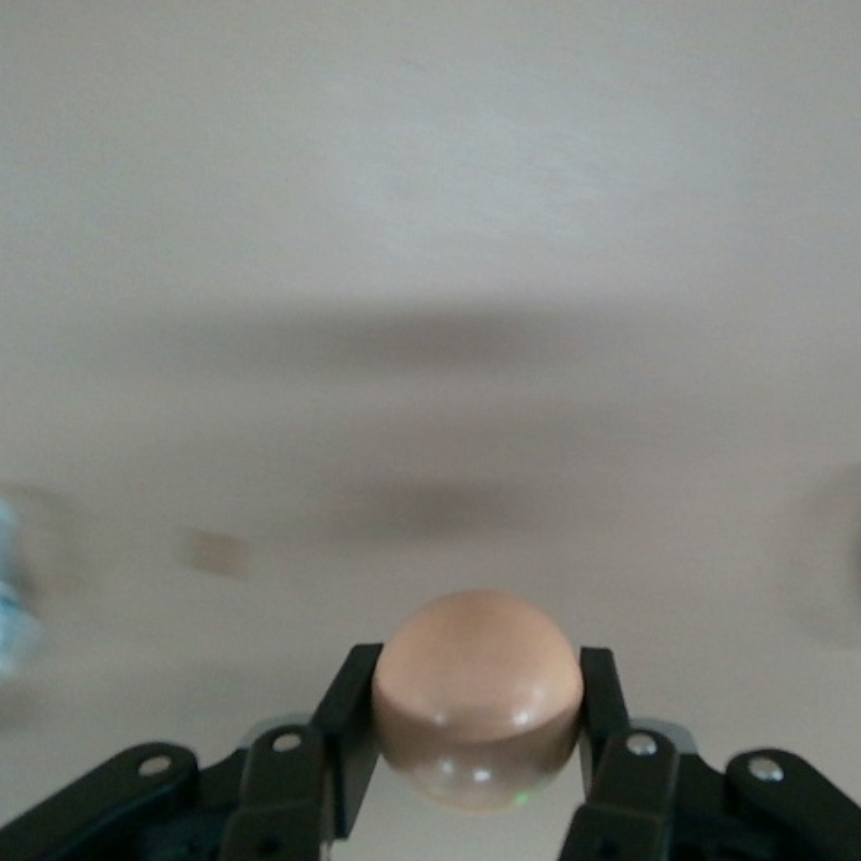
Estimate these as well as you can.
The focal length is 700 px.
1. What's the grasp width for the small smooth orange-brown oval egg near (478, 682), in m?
0.043
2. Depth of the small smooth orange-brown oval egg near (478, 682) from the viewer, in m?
0.138
